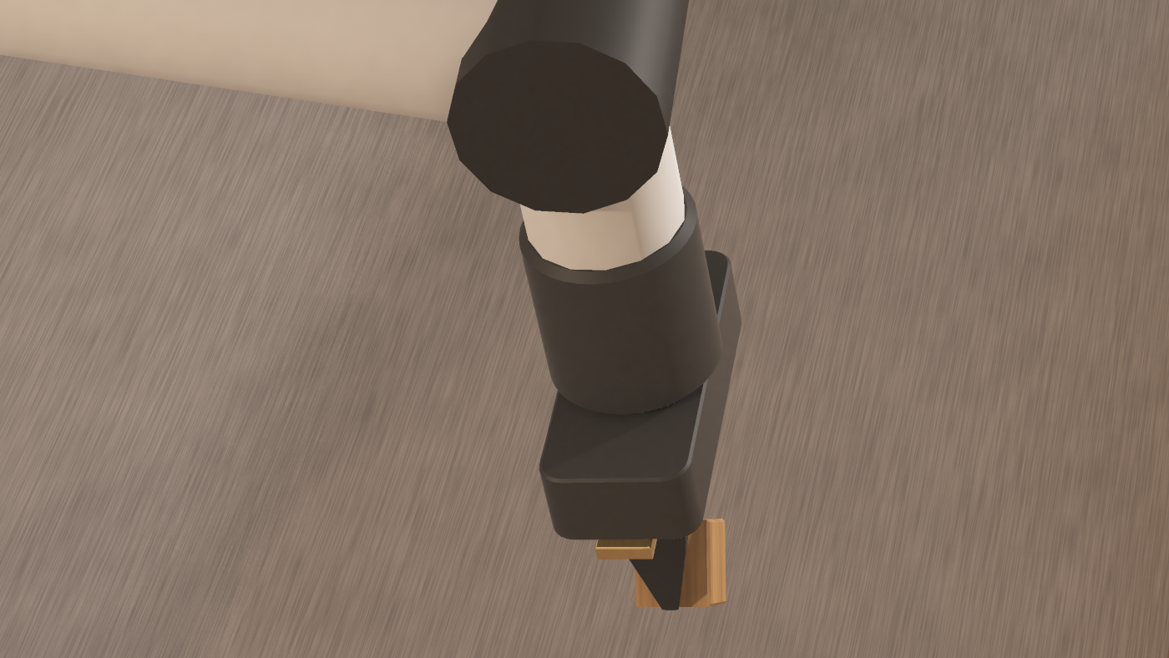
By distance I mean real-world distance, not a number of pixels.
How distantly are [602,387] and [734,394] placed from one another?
0.50m

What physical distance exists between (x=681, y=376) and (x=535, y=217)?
82mm

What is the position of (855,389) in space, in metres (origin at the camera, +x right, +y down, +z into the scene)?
(0.130, 0.029, 1.778)

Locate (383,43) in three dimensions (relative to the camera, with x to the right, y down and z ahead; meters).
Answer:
(-0.065, -0.093, 1.198)

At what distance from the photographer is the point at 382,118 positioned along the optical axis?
193.6 cm

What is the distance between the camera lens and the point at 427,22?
3.929 feet

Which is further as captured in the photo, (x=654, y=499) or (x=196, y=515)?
(x=196, y=515)

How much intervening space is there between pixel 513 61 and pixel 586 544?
55.4 cm

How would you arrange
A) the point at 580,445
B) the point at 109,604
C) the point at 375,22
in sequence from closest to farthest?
1. the point at 375,22
2. the point at 580,445
3. the point at 109,604

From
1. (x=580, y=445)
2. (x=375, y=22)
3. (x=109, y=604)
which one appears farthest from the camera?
(x=109, y=604)

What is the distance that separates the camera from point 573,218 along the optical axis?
123.5cm

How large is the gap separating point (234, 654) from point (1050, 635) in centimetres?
36.5

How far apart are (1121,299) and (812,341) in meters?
0.16

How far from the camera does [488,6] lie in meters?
1.20

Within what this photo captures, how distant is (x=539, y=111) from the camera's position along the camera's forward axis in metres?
1.19

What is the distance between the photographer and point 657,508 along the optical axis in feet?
4.17

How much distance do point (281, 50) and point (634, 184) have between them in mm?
123

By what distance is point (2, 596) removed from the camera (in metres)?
1.68

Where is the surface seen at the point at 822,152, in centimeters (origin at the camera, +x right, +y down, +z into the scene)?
(12.3, -9.1, 191.3)

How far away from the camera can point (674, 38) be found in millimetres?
1216

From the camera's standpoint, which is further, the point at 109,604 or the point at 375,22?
the point at 109,604

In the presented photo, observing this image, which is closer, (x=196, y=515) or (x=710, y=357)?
(x=710, y=357)

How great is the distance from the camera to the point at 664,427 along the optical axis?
1.28 metres
